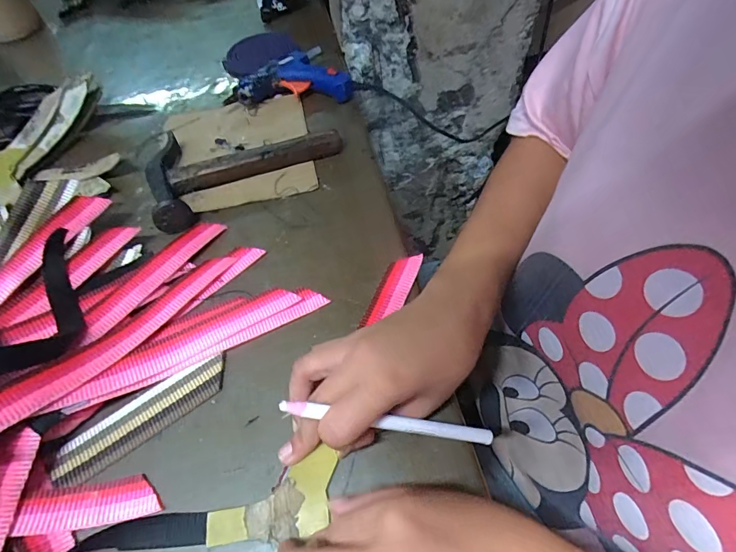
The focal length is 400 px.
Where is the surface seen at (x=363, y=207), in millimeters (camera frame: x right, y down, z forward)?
(-4, -66, 384)

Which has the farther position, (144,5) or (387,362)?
(144,5)

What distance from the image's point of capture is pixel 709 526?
0.553 ft

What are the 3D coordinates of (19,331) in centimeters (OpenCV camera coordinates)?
(-25.0, 4.0, 28.8)

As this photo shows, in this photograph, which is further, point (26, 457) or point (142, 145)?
point (142, 145)

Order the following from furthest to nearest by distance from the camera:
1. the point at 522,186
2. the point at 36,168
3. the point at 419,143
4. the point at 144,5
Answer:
the point at 144,5 → the point at 419,143 → the point at 36,168 → the point at 522,186

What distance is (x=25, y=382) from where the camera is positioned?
254mm

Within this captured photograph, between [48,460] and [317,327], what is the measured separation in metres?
0.197

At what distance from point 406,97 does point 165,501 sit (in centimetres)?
46.7

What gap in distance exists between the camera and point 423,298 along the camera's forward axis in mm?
274

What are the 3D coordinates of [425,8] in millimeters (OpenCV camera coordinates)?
(58, -274, 411)

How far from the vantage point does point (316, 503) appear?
24.2cm

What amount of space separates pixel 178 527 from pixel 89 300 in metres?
0.183

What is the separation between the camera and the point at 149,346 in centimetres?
29.9

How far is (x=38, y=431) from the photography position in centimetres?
25.3

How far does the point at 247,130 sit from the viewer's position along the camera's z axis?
17.41 inches

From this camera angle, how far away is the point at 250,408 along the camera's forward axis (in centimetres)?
28.0

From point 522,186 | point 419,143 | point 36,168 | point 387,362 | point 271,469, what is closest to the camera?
point 387,362

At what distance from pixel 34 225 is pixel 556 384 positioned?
0.425 m

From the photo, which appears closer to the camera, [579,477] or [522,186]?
[579,477]

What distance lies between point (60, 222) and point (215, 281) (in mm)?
141

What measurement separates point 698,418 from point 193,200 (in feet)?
1.321

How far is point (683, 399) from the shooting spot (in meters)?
0.180
